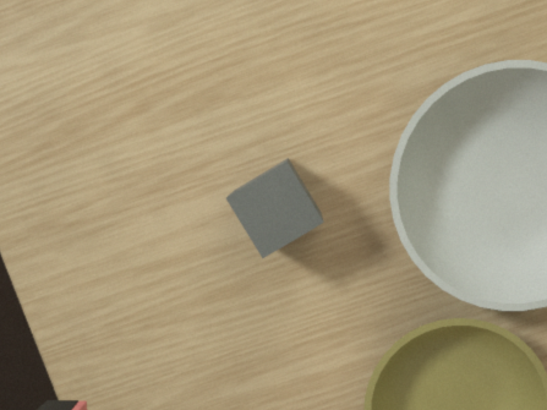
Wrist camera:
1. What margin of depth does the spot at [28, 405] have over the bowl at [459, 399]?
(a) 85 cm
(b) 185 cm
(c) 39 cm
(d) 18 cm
c
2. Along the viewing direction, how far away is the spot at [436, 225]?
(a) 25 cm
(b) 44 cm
a
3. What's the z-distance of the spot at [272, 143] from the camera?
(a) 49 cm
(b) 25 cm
b
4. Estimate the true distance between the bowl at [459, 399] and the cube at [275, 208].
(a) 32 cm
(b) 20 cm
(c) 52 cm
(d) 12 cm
d
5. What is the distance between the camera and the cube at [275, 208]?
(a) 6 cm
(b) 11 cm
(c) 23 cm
c
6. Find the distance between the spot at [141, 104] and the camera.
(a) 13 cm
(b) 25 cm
b
